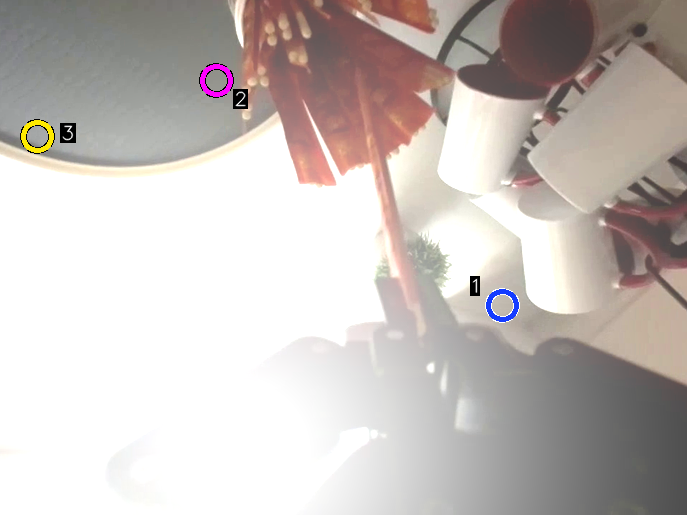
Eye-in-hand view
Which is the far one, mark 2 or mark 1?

Mark 1

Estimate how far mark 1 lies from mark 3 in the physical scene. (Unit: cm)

88.6 cm

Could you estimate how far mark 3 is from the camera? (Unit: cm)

46.7 cm

